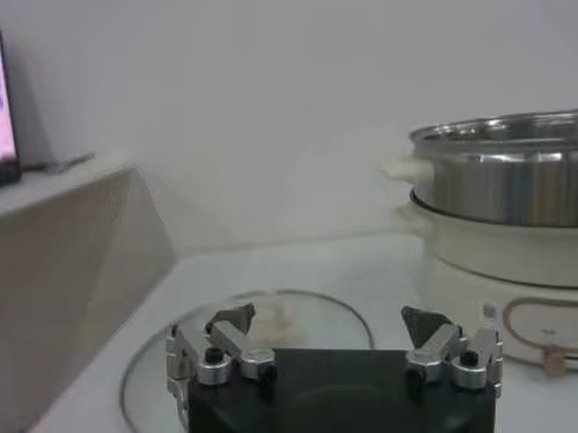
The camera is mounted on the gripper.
nearer the camera, pixel (5, 342) or pixel (134, 341):
Pixel (134, 341).
line length pixel (172, 412) to pixel (339, 19):
0.65 meters.
depth gap pixel (339, 19) vs pixel (564, 297):
0.37 meters.
pixel (132, 261) observed depth:
0.83 meters.
pixel (463, 44) or pixel (172, 412) in front:
Pixel (172, 412).
pixel (134, 341) → pixel (564, 297) length:
0.53 meters.
